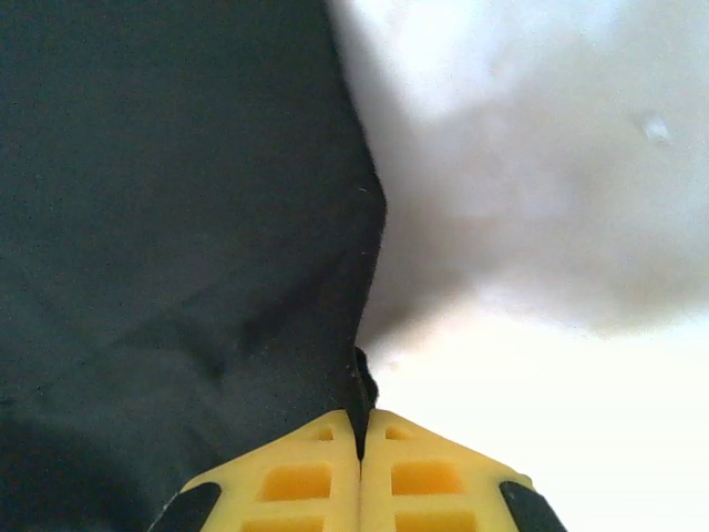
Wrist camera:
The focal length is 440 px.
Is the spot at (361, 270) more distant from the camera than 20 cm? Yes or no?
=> no
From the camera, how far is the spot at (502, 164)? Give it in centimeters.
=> roughly 10.6 cm
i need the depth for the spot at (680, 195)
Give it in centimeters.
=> roughly 9.0 cm
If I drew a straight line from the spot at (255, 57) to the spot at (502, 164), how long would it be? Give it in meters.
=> roughly 0.078 m
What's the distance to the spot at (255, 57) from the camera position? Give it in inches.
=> roughly 5.0 in
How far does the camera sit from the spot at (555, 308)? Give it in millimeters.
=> roughly 109 mm
